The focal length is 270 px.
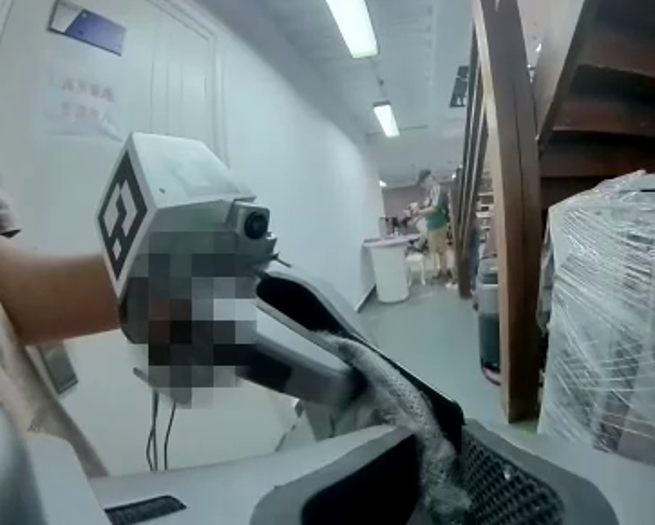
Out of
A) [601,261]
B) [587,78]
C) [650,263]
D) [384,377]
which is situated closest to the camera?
[384,377]

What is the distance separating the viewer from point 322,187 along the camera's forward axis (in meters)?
2.651

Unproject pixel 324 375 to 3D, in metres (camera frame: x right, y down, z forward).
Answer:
(-0.003, 0.052, 0.124)

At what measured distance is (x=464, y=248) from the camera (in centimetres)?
259.4

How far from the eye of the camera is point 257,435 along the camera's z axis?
1.264 metres

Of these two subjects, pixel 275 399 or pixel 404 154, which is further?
pixel 404 154

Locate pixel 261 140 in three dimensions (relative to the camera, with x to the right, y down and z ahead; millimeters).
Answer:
(-436, -746, 1741)

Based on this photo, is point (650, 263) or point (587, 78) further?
point (587, 78)

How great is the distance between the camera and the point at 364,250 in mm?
3720

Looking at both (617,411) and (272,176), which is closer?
(617,411)

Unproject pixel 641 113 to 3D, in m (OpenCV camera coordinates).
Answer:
(1.085, -0.644, 0.516)

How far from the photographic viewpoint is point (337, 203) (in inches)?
116.81

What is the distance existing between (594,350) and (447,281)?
3.451 metres

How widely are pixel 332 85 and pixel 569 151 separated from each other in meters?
2.761

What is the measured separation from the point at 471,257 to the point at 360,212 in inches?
65.78

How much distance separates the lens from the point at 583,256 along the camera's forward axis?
34.6 centimetres

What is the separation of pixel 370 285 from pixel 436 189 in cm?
159.8

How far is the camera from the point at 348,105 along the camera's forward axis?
11.285ft

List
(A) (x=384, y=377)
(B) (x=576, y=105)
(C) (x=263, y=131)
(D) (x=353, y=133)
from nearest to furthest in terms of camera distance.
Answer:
(A) (x=384, y=377) < (B) (x=576, y=105) < (C) (x=263, y=131) < (D) (x=353, y=133)

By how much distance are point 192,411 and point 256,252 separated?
110.4cm

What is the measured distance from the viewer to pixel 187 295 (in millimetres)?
140

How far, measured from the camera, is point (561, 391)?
1.413 ft

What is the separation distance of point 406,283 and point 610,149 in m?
2.727
